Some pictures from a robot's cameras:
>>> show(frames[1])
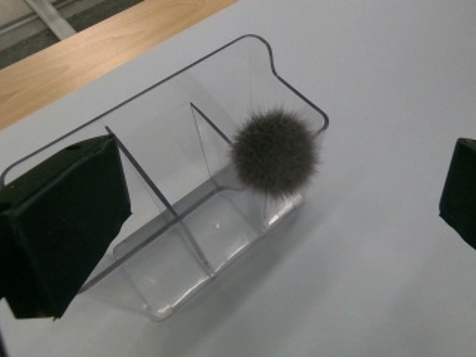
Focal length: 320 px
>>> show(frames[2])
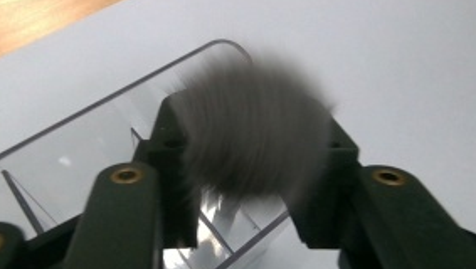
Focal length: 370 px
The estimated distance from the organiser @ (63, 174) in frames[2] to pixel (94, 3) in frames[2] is 0.190 m.
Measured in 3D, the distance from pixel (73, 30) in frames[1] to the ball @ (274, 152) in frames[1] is 1.525 m.
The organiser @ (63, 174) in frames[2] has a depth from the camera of 0.172 m.
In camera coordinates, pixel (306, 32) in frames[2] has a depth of 0.289 m.
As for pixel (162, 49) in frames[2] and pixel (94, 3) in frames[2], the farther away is pixel (94, 3) in frames[2].
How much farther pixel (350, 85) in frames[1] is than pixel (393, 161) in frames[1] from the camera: 0.039 m.
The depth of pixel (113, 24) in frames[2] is 0.268 m.
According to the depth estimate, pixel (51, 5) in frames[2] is 0.298 m from the camera.
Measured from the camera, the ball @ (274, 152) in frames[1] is 0.095 m away.
